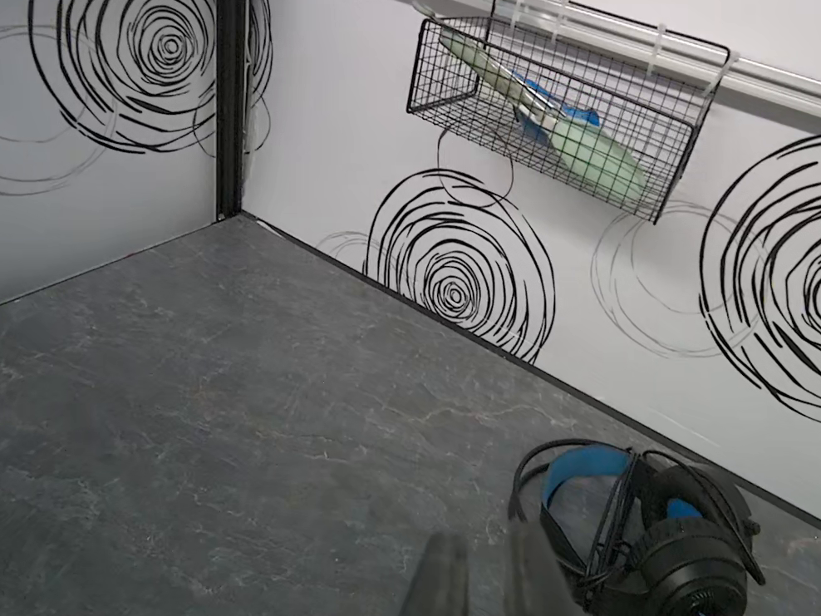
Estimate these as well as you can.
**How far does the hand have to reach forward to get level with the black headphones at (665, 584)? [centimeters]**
It's 21.8 cm.

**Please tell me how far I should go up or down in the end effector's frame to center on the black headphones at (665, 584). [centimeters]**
Move 35.1 cm down.

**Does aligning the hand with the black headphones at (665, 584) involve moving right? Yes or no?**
yes

